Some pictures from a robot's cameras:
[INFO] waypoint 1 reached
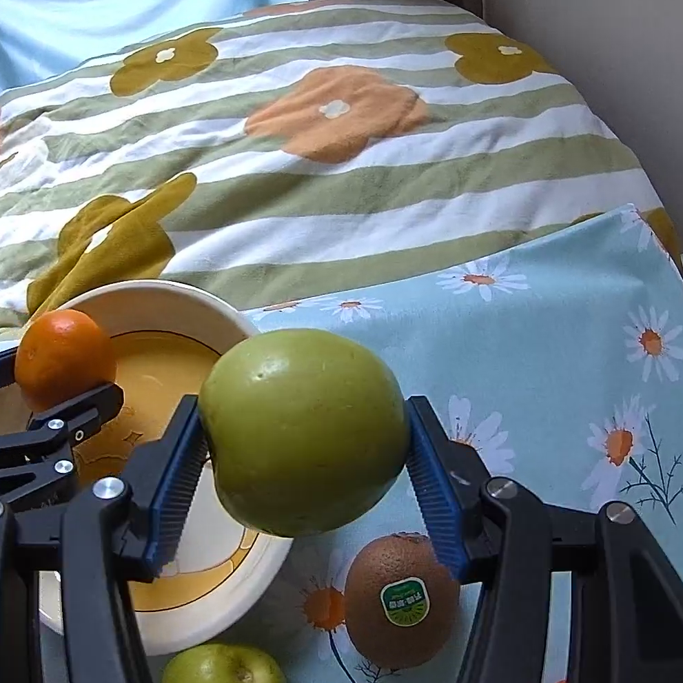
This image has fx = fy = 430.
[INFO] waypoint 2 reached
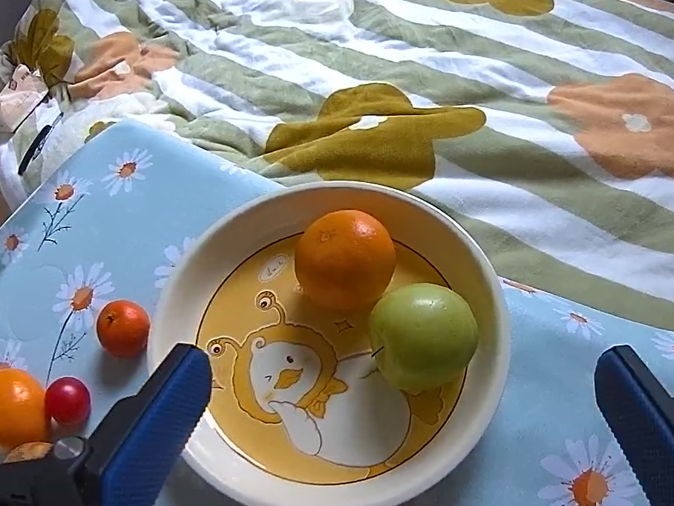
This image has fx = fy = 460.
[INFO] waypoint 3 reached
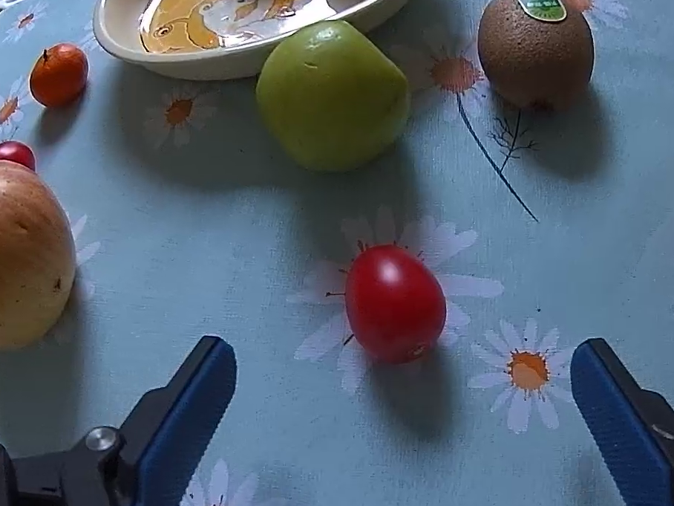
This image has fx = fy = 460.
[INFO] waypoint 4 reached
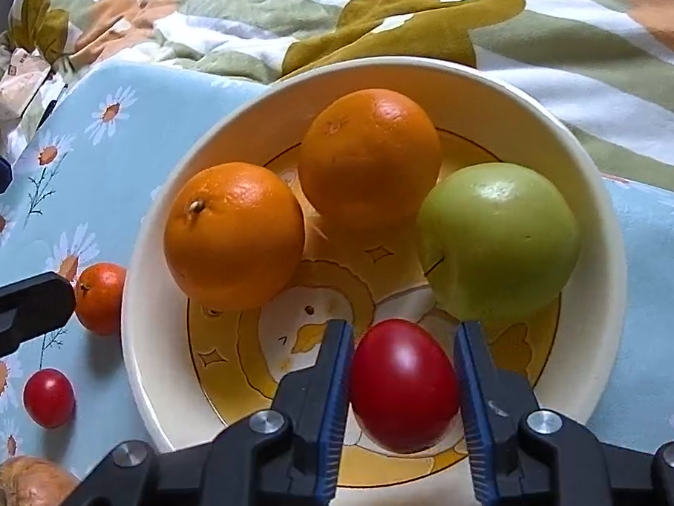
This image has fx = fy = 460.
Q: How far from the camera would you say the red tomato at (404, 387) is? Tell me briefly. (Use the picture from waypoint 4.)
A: Measured from the camera, the red tomato at (404, 387) is 9.6 centimeters away.
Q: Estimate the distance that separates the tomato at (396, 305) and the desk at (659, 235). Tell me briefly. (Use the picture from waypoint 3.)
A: Measured in 3D, the distance from the tomato at (396, 305) to the desk at (659, 235) is 10.6 centimeters.
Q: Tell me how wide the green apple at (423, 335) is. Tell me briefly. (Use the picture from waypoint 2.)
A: The green apple at (423, 335) measures 5.3 centimeters across.
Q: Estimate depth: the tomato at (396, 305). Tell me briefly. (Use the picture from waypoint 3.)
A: The tomato at (396, 305) appears at a camera distance of 12.2 centimeters.
